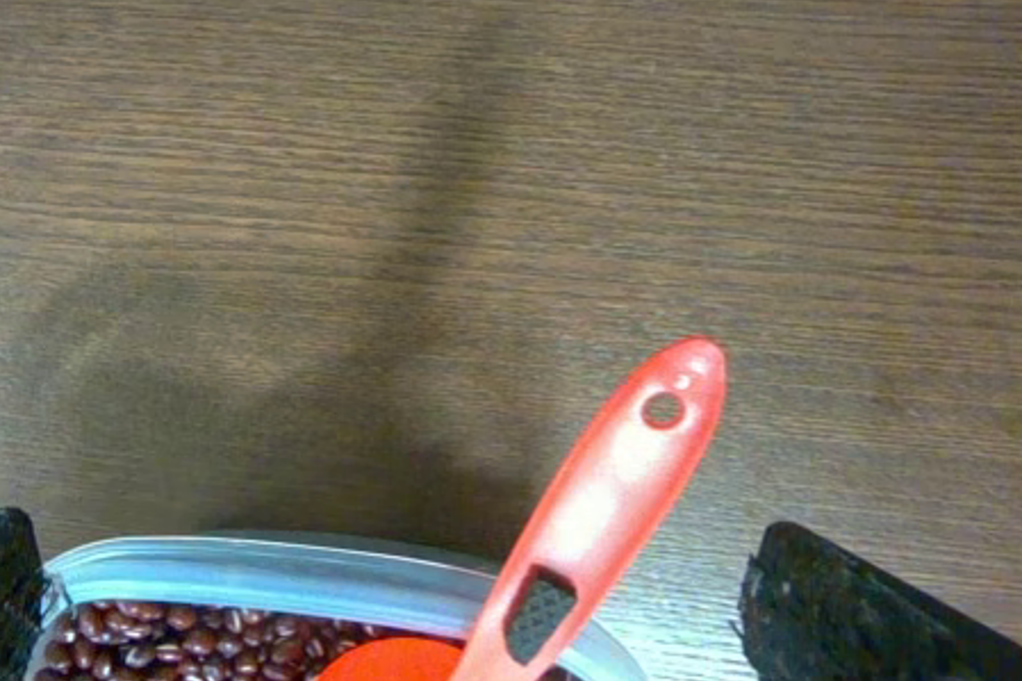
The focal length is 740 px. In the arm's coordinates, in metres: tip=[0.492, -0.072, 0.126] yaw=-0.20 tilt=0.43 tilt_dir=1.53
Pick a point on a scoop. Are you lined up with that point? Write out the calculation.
Scoop: pixel (606, 490)
Going straight down, the gripper lands at: (434, 394)
Offset right in the image ~ 0.034 m
Offset up in the image ~ -0.002 m
Image right, in the arm's axes = (cos(yaw), sin(yaw)) = (cos(-0.20), sin(-0.20)) = (0.980, -0.199)
Image up, in the arm's axes = (-sin(yaw), cos(yaw)) = (0.199, 0.980)
Move = offset right * image right + offset up * image up = 0.034 * (0.980, -0.199) + (-0.002) * (0.199, 0.980) = (0.033, -0.009) m
Goal = tip + move = (0.492, -0.072) + (0.033, -0.009) = (0.525, -0.081) m
Distance to move = sqrt(0.033**2 + (-0.009)**2) = 0.034 m
Lined up (within 0.02 m)? 0.034 >= 0.02, so no
